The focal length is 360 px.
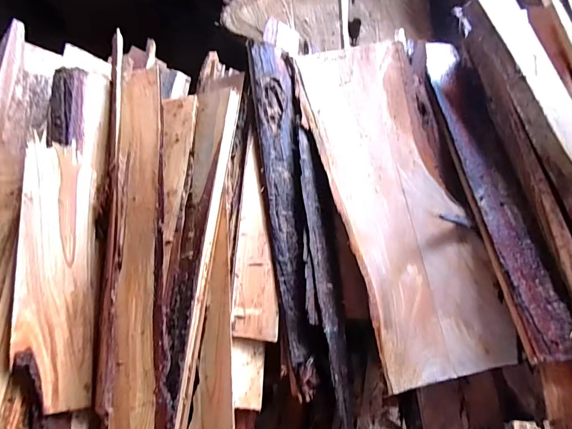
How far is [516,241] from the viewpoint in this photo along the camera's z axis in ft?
1.41

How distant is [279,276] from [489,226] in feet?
0.87

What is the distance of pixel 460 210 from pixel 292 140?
246mm

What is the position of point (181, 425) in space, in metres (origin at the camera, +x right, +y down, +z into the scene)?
(-0.111, 0.223, 0.380)

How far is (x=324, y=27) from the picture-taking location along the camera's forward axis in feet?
2.77

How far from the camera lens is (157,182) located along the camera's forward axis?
0.45 metres

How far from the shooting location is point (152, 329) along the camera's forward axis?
396 mm

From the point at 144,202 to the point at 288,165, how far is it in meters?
0.20

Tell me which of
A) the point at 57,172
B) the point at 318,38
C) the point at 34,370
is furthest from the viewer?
the point at 318,38

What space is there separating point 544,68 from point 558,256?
246 millimetres

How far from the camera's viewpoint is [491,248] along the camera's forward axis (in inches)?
17.06

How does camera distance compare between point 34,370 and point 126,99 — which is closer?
point 34,370

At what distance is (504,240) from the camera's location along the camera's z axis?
0.43 meters

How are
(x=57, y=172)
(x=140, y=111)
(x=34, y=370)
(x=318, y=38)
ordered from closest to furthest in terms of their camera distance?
(x=34, y=370) → (x=57, y=172) → (x=140, y=111) → (x=318, y=38)

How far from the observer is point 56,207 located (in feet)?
1.34

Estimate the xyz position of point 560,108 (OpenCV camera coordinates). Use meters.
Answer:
(0.339, -0.131, 0.445)

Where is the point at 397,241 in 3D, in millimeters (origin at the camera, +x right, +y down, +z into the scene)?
(144, 35, 461)

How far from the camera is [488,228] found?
0.44 m

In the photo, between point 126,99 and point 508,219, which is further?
point 126,99

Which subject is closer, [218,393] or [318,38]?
[218,393]

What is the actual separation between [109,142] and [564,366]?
0.58m

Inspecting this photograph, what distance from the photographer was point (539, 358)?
0.37m

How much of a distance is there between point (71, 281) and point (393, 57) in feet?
1.73
